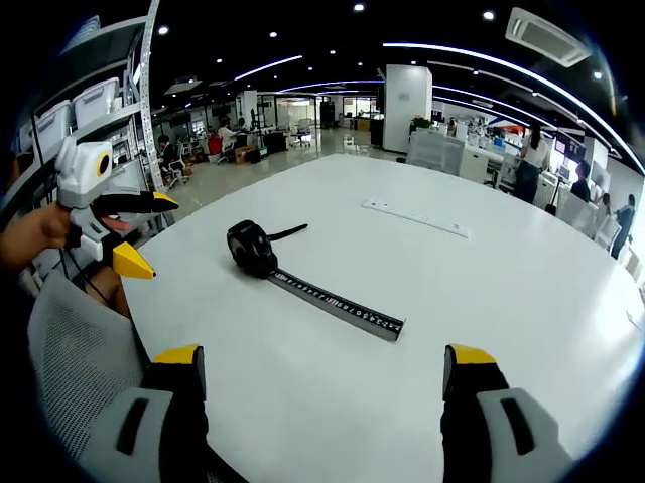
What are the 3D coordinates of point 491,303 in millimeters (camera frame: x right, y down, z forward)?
(276, 91, 270)

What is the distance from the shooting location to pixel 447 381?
0.230ft

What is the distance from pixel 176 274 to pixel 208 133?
20.651 feet

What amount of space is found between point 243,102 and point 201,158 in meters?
2.040

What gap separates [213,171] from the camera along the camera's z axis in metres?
4.026

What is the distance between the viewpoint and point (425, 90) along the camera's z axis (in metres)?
3.632

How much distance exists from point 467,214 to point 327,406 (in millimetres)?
596

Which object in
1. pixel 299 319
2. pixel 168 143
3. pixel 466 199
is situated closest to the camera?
pixel 299 319

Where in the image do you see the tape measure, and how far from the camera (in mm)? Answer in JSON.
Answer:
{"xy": [252, 248], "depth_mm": 313}

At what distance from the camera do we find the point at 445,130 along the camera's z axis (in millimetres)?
3948

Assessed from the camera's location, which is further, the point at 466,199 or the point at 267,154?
the point at 267,154

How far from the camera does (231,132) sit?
14.275ft

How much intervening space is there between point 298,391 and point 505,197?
1.029m

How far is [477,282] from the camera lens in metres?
0.311

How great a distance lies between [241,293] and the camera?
0.315 m

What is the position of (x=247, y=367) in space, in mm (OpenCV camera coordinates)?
(-95, 143, 216)

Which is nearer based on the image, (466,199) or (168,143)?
(466,199)

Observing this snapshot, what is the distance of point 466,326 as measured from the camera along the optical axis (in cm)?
24.4
